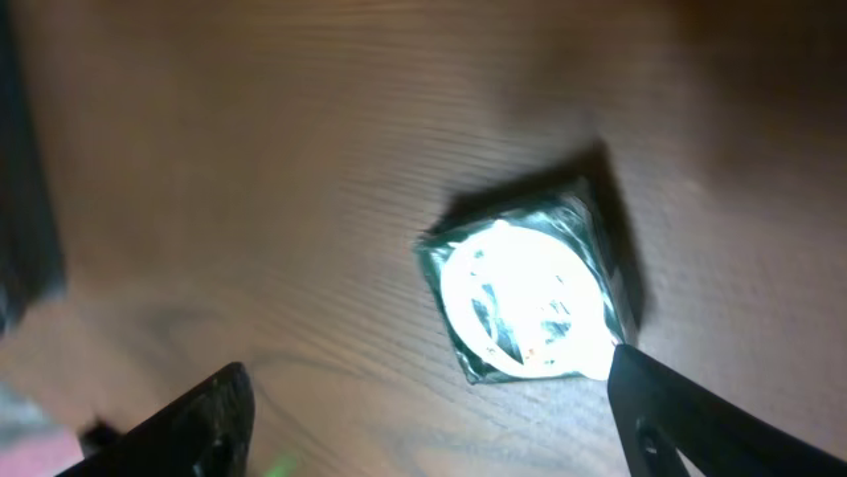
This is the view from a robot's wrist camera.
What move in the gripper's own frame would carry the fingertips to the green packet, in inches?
1.3 inches to the right, then 0.1 inches up, then 2.0 inches forward
